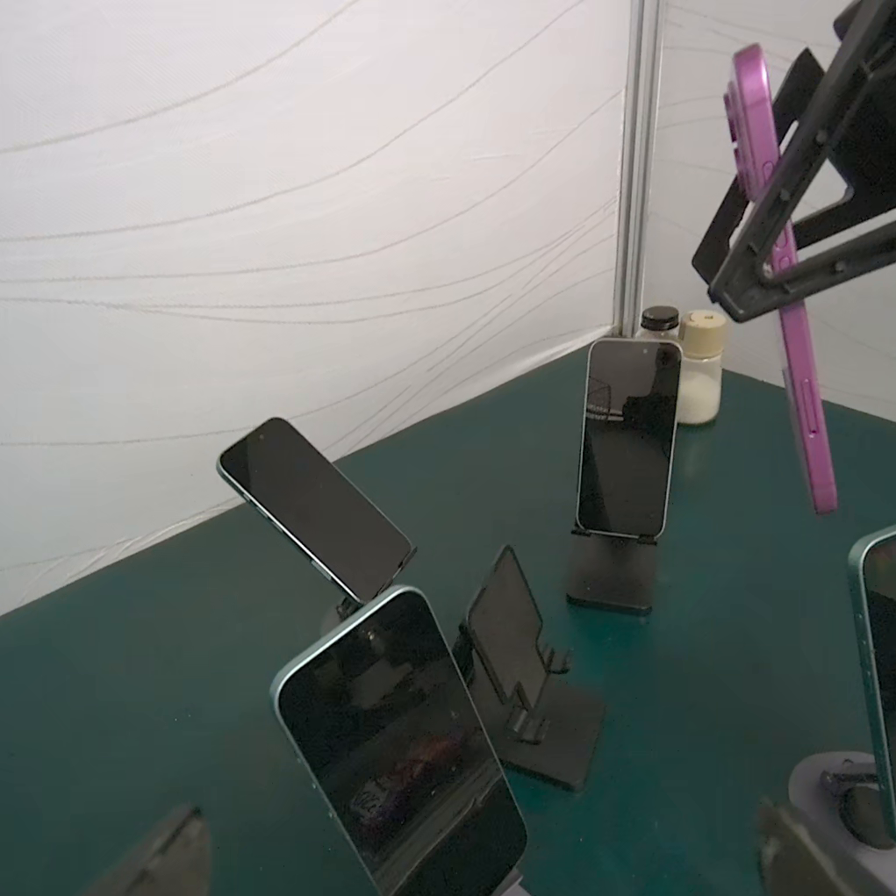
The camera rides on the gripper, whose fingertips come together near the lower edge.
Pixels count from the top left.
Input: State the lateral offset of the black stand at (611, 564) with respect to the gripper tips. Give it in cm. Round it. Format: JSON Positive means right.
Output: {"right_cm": 12}
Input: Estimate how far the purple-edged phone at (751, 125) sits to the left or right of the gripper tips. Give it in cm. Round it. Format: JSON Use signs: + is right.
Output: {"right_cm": 8}
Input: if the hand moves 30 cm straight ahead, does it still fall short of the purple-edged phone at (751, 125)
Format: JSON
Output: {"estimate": false}
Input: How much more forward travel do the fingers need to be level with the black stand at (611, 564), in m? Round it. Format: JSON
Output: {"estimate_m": 0.38}
